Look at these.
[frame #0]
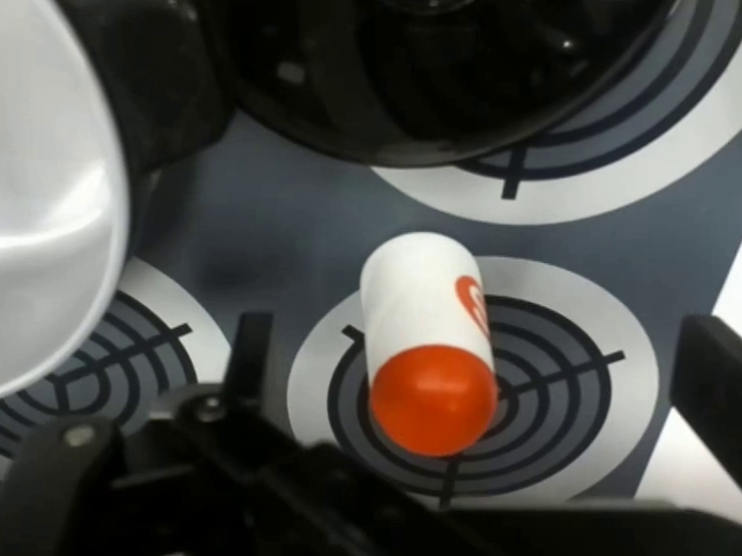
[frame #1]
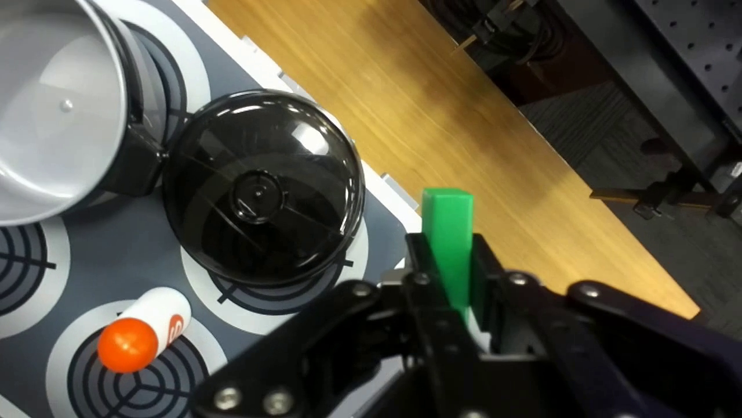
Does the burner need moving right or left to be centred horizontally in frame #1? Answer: right
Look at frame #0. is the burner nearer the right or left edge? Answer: right
